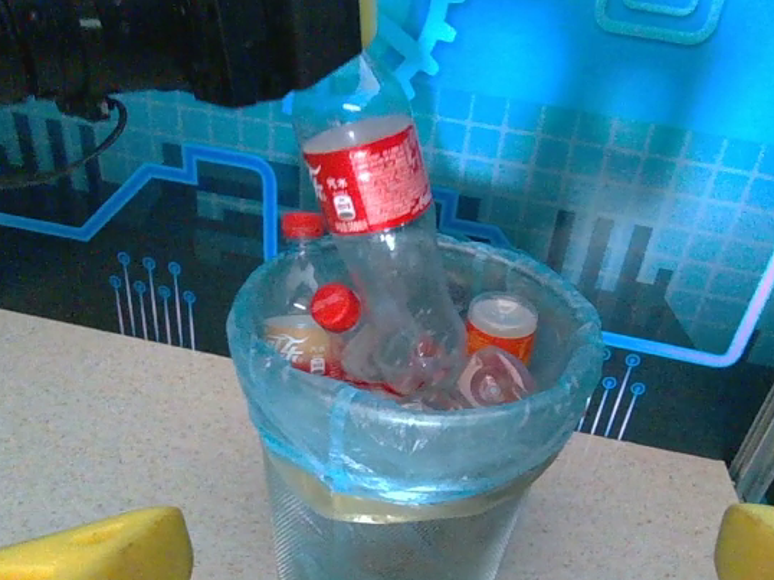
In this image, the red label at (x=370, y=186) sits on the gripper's left.
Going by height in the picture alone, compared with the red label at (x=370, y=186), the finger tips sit lower.
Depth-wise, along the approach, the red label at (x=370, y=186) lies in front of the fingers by 22.1 centimeters.
